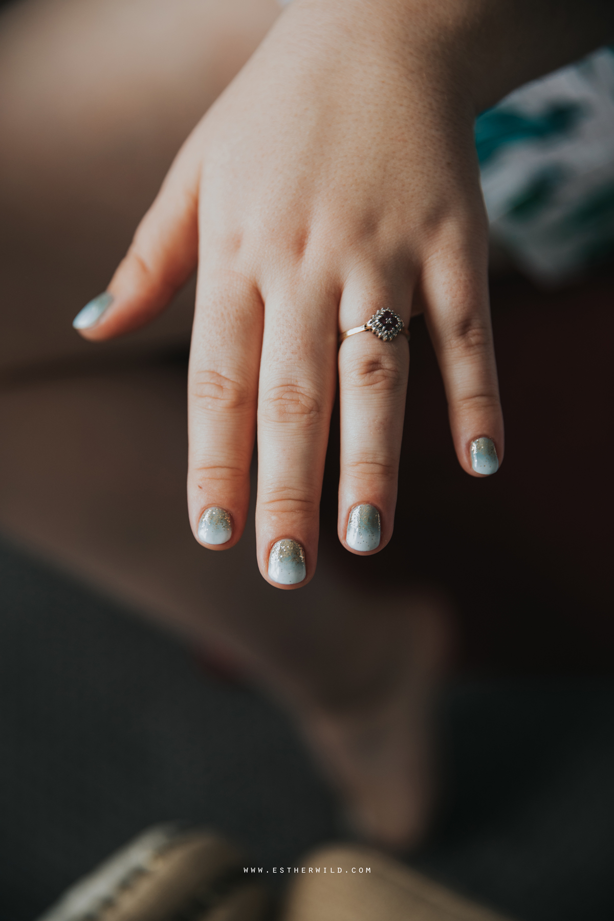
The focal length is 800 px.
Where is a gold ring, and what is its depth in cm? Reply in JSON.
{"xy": [380, 326], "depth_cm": 22.6}
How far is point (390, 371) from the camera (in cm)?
22.7
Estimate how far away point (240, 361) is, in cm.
23.3
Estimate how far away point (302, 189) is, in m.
0.229
